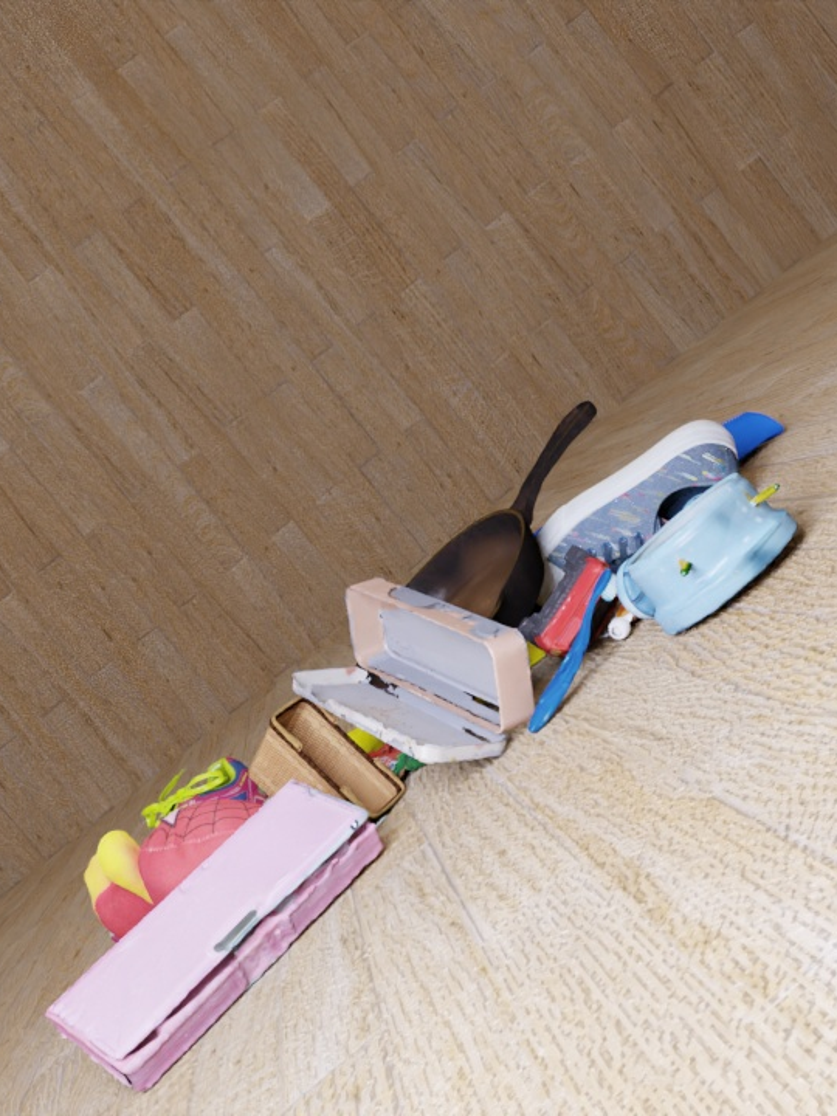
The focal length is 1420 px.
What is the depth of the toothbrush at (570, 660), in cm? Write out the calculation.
Edges: (613, 572), (536, 731)
Real size across the line of sight ~ 12.6 cm
Size in the image = sqrt((613 - 536)**2 + (731 - 572)**2) = 177 px
Distance from the camera = focal length * real size / size in the image = 1420 * 12.6 / 177 = 101.1 cm
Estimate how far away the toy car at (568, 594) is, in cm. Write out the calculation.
Edges: (596, 556), (538, 647)
Real size across the line of sight ~ 8.6 cm
Size in the image = sqrt((596 - 538)**2 + (647 - 556)**2) = 108 px
Distance from the camera = focal length * real size / size in the image = 1420 * 8.6 / 108 = 113.1 cm
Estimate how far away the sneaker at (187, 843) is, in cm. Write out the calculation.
Edges: (96, 907), (248, 770)
Real size across the line of sight ~ 20.5 cm
Size in the image = sqrt((248 - 96)**2 + (907 - 770)**2) = 205 px
Distance from the camera = focal length * real size / size in the image = 1420 * 20.5 / 205 = 142.0 cm
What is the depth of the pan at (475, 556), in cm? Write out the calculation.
Edges: (581, 401), (507, 730)
Real size across the line of sight ~ 29.9 cm
Size in the image = sqrt((581 - 507)**2 + (730 - 401)**2) = 337 px
Distance from the camera = focal length * real size / size in the image = 1420 * 29.9 / 337 = 126.0 cm
